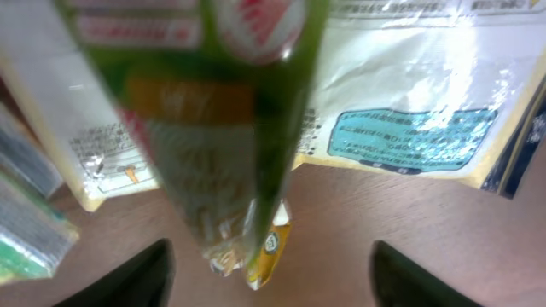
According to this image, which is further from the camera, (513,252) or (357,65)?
(513,252)

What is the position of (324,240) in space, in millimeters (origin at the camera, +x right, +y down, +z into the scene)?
(41, 67, 210)

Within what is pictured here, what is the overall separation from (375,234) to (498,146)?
0.383 ft

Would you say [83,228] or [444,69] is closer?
[444,69]

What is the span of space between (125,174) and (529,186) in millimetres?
261

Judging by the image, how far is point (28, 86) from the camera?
99 millimetres

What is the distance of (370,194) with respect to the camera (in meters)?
0.19

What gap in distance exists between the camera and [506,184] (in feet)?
0.42

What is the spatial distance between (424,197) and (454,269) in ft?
0.35

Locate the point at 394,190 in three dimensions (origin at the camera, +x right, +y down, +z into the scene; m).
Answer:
(0.084, 0.026, 0.188)

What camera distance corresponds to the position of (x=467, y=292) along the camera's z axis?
0.27 meters

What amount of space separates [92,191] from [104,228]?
76 millimetres

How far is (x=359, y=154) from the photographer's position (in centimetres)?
11.9

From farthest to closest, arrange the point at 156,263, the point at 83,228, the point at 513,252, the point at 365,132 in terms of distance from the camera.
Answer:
the point at 513,252 → the point at 83,228 → the point at 365,132 → the point at 156,263

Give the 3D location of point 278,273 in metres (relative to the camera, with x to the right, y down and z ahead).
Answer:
(0.007, 0.100, 0.228)

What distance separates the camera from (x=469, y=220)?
212mm

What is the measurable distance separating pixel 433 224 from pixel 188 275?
0.20 meters

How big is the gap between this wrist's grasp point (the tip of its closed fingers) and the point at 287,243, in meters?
0.12

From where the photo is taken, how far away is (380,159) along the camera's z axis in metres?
0.12

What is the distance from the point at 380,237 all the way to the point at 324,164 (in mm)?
121

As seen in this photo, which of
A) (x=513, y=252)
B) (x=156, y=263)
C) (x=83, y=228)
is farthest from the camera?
(x=513, y=252)

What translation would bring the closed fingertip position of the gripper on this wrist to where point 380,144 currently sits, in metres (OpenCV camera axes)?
(0.045, -0.038, 0.018)

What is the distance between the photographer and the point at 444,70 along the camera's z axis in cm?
9.3

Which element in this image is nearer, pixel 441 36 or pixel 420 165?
pixel 441 36

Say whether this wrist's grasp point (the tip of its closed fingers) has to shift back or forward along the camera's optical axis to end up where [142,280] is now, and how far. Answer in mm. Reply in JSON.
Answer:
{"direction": "back", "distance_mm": 22}

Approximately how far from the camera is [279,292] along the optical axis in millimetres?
242

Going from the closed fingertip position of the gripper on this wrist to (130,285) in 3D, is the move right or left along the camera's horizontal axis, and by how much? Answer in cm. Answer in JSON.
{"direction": "left", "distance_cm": 3.4}
